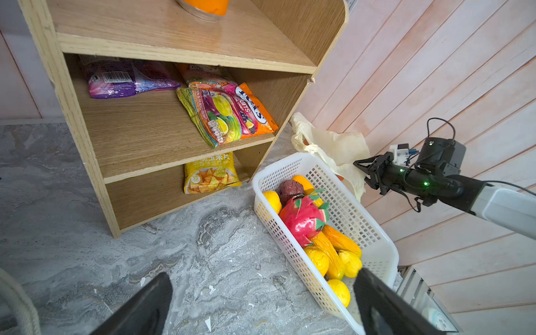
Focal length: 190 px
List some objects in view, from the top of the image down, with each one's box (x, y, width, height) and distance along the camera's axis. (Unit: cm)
wooden shelf: [47, 0, 269, 74], 24.8 cm
wooden shelf: [66, 55, 209, 129], 28.6 cm
colorful candy bag: [80, 55, 100, 44], 28.8 cm
purple snack bag: [80, 55, 56, 44], 28.7 cm
purple snack bag: [131, 59, 49, 34], 32.8 cm
colorful candy bag: [177, 65, 101, 83], 33.6 cm
yellow lemon: [212, 95, 21, 22], 34.3 cm
yellow lemon: [217, 117, 12, 18], 32.3 cm
yellow snack bag: [184, 152, 57, 42], 45.8 cm
white plastic basket: [252, 153, 147, 182], 48.1 cm
wooden shelf: [106, 156, 144, 75], 36.9 cm
yellow lemon: [292, 175, 22, 20], 55.0 cm
yellow lemon: [263, 191, 19, 24], 45.5 cm
red dragon fruit: [279, 193, 50, 54], 42.4 cm
yellow lemon: [303, 245, 26, 31], 40.5 cm
yellow lemon: [339, 250, 24, 28], 46.0 cm
yellow lemon: [327, 279, 24, 28], 39.2 cm

